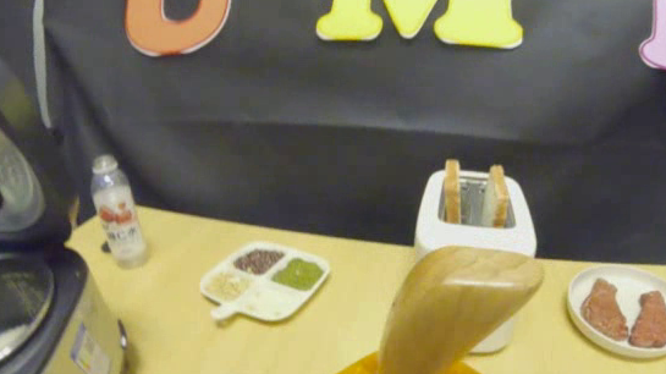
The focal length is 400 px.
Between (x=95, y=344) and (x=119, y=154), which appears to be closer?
(x=95, y=344)

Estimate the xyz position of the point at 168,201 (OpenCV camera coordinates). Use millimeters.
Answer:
(-375, 32, 836)

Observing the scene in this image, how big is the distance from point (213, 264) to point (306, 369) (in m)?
0.275

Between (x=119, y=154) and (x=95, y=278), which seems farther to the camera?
(x=119, y=154)

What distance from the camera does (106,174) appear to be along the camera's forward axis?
52.0 cm

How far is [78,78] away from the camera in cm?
73.5

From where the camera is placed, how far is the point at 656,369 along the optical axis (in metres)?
0.304

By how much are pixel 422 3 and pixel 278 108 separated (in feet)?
1.094

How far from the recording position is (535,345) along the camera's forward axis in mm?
394

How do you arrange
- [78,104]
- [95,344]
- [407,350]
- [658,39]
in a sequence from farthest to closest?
[78,104] > [658,39] > [95,344] > [407,350]

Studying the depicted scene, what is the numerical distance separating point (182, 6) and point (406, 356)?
2.706ft

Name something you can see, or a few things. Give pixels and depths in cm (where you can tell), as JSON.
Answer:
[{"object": "toaster", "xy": [474, 224]}, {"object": "wooden spoon", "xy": [452, 319], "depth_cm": 8.4}, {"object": "small bottle", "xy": [117, 210], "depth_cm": 53.2}, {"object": "plate", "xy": [629, 311], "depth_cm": 40.7}, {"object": "table", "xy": [175, 355], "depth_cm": 41.0}, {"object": "divided dish", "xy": [265, 284], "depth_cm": 53.3}]

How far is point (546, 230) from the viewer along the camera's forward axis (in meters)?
0.652

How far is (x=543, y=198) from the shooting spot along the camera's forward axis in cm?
63.6

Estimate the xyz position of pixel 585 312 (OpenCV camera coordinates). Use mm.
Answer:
(327, 189, 417)

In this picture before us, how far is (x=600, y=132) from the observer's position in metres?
0.571

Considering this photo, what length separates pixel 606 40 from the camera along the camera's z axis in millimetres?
521

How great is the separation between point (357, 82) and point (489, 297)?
24.79 inches
